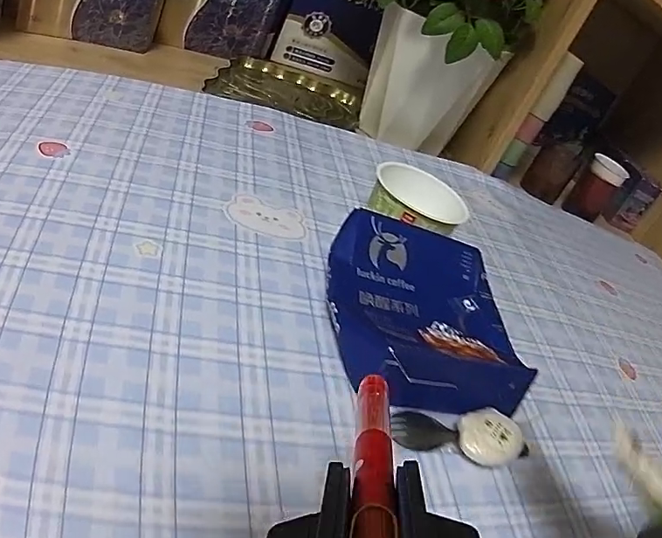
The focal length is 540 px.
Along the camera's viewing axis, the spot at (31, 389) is 0.233 m out.
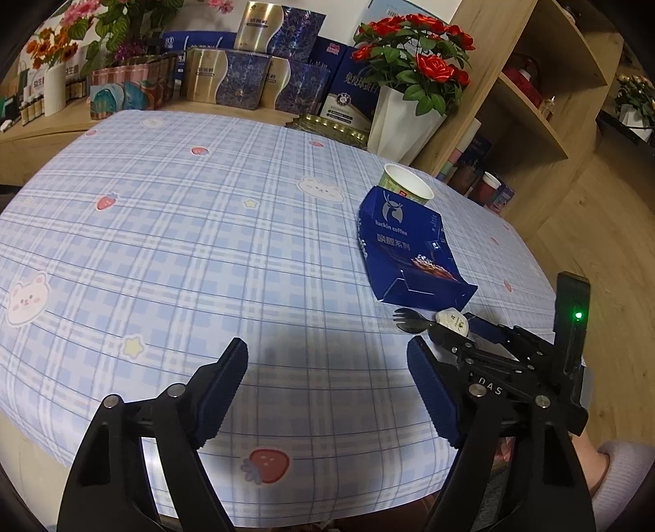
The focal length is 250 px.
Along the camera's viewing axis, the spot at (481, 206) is 0.672 m out.
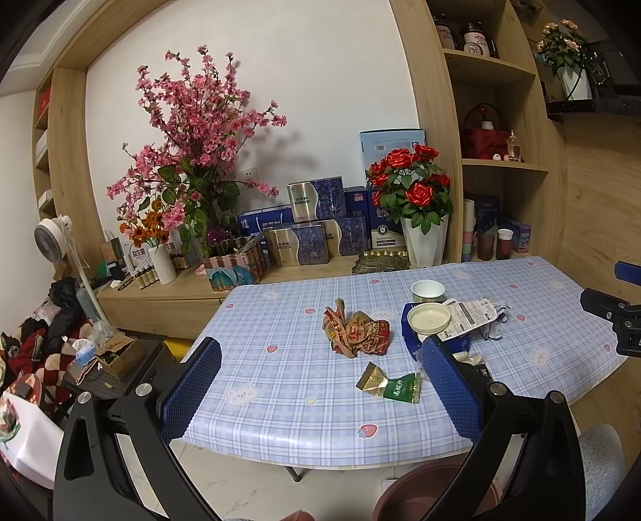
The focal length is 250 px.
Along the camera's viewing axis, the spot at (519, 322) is 0.436 m out.
